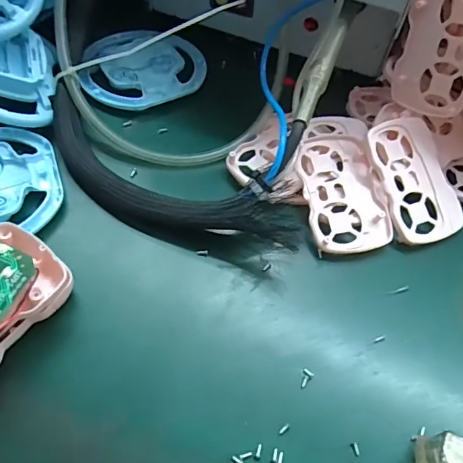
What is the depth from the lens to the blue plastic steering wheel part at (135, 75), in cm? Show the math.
Edges: (78, 72), (207, 71)
Real span parallel to the image plane ≈ 10.8 cm
Apparent span = sqrt((207 - 78)^2 + (72 - 71)^2) = 129 px
Focal length ≈ 460 px
Distance = focal length * real span / apparent span = 460 * 10.8 / 129 = 38.5 cm
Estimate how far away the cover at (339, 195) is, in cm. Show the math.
Edges: (330, 136), (359, 253)
Real span parallel to the image plane ≈ 8.4 cm
Apparent span = sqrt((359 - 330)^2 + (253 - 136)^2) = 121 px
Distance = focal length * real span / apparent span = 460 * 8.4 / 121 = 31.9 cm
